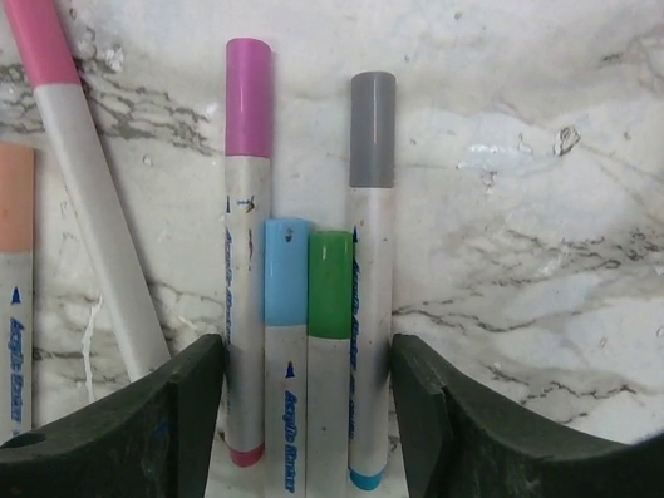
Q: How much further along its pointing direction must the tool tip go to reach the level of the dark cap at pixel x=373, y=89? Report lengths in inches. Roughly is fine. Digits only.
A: 2
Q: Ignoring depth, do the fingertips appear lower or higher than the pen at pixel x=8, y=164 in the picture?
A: Lower
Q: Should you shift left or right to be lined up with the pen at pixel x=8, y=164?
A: left
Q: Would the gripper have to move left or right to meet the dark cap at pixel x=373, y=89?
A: right
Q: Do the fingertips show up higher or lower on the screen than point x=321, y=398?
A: Higher
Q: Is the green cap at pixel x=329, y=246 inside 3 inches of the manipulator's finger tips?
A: Yep
